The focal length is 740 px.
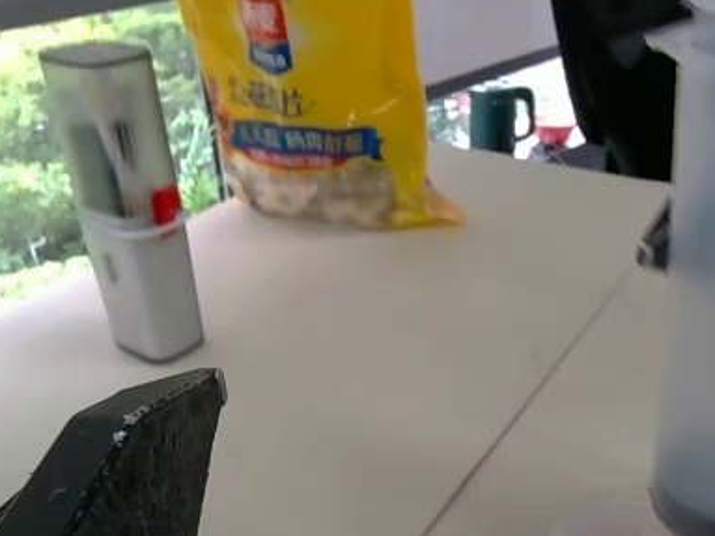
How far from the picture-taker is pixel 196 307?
0.480 m

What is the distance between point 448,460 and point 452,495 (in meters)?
0.025

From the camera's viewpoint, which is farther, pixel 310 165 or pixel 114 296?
pixel 310 165

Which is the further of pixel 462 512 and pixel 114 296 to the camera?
pixel 114 296

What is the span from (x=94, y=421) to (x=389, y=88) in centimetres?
54.3

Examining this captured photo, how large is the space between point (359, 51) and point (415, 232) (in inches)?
6.12

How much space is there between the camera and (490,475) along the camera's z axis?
14.33 inches

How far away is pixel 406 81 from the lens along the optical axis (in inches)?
23.36

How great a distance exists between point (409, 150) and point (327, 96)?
79 mm

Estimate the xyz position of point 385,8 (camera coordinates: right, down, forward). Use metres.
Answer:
(0.021, -0.188, 0.556)

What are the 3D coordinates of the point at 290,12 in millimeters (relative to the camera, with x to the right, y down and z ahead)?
(-49, -191, 577)

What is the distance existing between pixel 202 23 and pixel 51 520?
1.987 feet

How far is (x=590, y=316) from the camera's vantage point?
1.635 ft

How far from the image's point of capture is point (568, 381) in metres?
0.432

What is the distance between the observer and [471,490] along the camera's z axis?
0.356m

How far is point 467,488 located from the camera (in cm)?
35.7

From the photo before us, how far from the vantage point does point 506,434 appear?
0.392m

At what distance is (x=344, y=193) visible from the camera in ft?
2.082

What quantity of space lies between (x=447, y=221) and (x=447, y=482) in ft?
1.080

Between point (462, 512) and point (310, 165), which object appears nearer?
point (462, 512)

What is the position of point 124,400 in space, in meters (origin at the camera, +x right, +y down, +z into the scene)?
(-0.026, 0.015, 0.082)

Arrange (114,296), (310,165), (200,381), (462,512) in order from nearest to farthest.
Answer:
1. (200,381)
2. (462,512)
3. (114,296)
4. (310,165)

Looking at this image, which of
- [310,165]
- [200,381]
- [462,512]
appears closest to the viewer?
[200,381]
